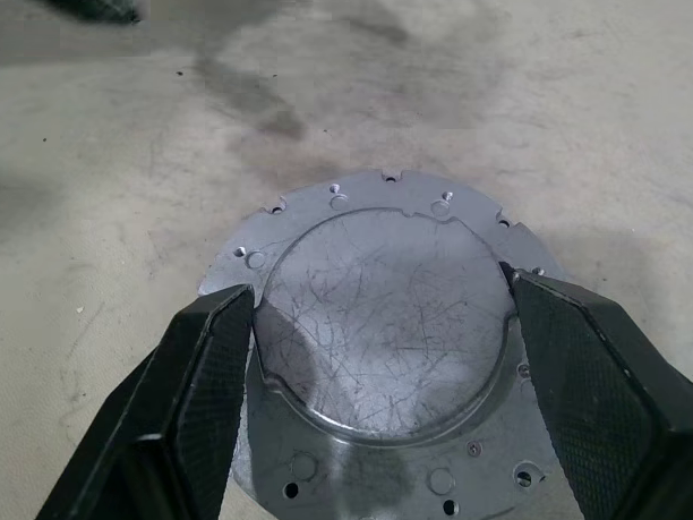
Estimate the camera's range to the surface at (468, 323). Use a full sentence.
The depth of the surface at (468, 323) is 10.5 cm.
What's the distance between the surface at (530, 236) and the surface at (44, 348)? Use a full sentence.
The direct distance between the surface at (530, 236) and the surface at (44, 348) works out to 14.9 cm.
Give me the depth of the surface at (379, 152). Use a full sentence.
The distance from the camera to the surface at (379, 152) is 17.4 cm.
